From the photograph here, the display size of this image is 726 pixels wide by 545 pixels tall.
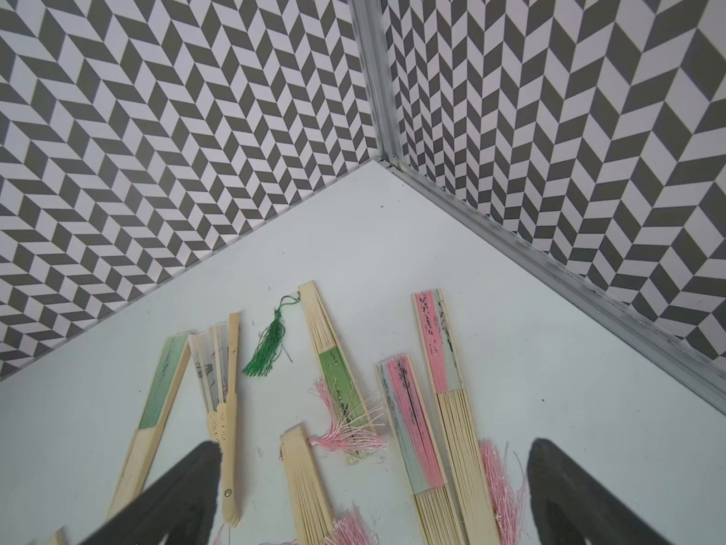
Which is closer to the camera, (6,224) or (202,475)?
(202,475)

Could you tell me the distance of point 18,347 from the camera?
16.94 inches

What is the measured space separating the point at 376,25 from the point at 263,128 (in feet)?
0.700

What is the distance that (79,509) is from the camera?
286 millimetres

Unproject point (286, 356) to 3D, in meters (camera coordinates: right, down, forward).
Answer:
(-0.089, 0.090, 0.344)

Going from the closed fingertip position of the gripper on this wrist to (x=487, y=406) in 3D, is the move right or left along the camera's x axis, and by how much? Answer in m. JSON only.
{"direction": "right", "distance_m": 0.107}

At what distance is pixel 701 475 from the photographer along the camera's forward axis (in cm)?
21.7

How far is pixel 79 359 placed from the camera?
409 mm

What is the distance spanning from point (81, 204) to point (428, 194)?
1.612ft

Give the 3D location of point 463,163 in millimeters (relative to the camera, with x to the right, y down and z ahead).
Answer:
(140, -143, 443)

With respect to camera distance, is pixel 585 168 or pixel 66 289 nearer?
pixel 585 168

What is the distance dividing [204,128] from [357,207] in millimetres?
247

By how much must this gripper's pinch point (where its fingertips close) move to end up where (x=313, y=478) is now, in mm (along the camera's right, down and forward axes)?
(-41, 110, 158)

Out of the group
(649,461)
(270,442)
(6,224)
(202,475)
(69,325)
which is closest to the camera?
(202,475)

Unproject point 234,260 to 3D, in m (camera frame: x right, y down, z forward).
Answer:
(-0.208, -0.018, 0.477)

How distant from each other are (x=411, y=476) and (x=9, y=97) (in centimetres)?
53.0

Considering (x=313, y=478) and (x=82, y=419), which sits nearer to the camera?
(x=313, y=478)

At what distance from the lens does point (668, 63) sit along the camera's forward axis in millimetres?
221

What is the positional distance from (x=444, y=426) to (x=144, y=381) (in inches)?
14.34

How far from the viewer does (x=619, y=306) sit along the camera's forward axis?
0.328 m

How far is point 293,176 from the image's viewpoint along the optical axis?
1.760 ft

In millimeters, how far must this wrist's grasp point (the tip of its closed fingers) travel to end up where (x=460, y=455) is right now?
191

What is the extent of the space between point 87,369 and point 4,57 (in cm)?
34.6

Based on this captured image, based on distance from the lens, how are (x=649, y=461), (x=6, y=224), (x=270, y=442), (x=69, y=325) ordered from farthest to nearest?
(x=69, y=325), (x=6, y=224), (x=270, y=442), (x=649, y=461)

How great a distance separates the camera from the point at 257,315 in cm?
39.3

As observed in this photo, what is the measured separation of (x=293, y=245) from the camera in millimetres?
466

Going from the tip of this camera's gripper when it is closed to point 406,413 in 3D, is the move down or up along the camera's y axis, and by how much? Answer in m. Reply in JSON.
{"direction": "down", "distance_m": 0.065}
